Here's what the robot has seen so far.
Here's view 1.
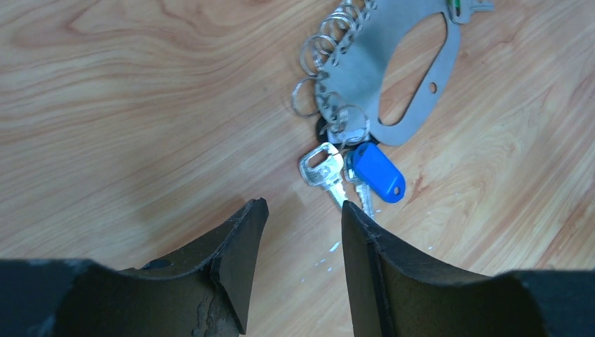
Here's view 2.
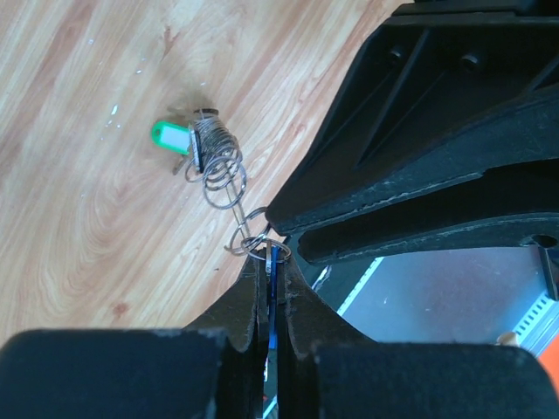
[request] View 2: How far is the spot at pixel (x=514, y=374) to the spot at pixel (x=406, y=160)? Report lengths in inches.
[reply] about 3.0 inches
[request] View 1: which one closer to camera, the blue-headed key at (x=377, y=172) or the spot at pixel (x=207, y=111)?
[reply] the spot at pixel (x=207, y=111)
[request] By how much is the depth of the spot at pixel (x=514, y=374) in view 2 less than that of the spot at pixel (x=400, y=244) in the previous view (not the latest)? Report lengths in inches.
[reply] 2.5 inches
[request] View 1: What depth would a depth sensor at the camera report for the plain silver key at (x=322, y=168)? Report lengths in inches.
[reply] about 7.0 inches
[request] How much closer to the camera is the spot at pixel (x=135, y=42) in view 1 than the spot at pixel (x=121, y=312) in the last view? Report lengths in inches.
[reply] 9.5 inches
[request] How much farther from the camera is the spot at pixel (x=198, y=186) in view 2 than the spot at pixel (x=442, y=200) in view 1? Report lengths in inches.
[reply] 5.7 inches
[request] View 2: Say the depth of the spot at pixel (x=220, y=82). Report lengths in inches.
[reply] about 13.4 inches
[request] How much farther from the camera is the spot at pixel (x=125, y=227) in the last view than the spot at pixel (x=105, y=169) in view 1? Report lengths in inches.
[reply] 8.6 inches
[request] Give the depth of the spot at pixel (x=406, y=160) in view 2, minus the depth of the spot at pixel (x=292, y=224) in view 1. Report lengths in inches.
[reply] -2.8 inches
